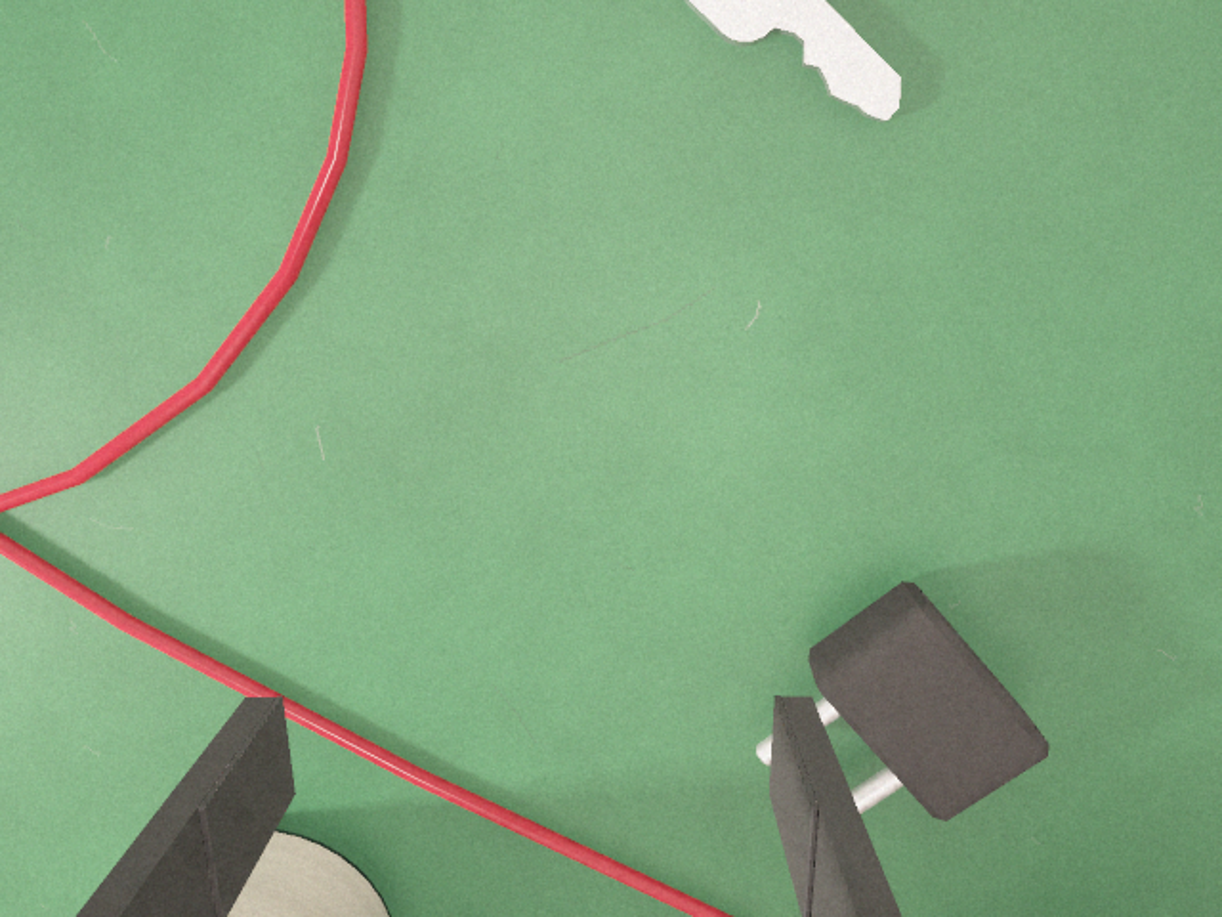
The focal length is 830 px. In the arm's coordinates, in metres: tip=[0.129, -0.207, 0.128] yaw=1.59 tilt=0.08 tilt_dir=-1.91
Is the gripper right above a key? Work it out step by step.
Key: pixel (820, 42)
Spot straight below the gripper: (584, 559)
Error right in the picture ≈ 0.039 m
Error up in the picture ≈ 0.090 m
Picture right, in the arm's axes = (cos(yaw), sin(yaw)) = (cos(1.59), sin(1.59)) = (-0.019, 1.000)
Picture up, in the arm's axes = (-sin(yaw), cos(yaw)) = (-1.000, -0.019)
Move = error right × picture right + error up × picture up = 0.039 × (-0.019, 1.000) + 0.090 × (-1.000, -0.019) = (-0.091, 0.037) m
Goal = tip + move = (0.129, -0.207) + (-0.091, 0.037) = (0.038, -0.170) m
Distance to move = √((-0.091)² + 0.037²) = 0.098 m
Lined up (within 0.02 m)? 0.098 ≥ 0.02, so no
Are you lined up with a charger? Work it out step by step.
Charger: pixel (921, 705)
Spot straight below the gripper: (584, 559)
Error right in the picture ≈ 0.061 m
Error up in the picture ≈ -0.019 m
Picture right, in the arm's axes = (cos(yaw), sin(yaw)) = (cos(1.59), sin(1.59)) = (-0.019, 1.000)
Picture up, in the arm's axes = (-sin(yaw), cos(yaw)) = (-1.000, -0.019)
Move = error right × picture right + error up × picture up = 0.061 × (-0.019, 1.000) + (-0.019) × (-1.000, -0.019) = (0.018, 0.061) m
Goal = tip + move = (0.129, -0.207) + (0.018, 0.061) = (0.147, -0.146) m
Distance to move = √(0.018² + 0.061²) = 0.064 m
Lined up (within 0.02 m)? 0.064 ≥ 0.02, so no
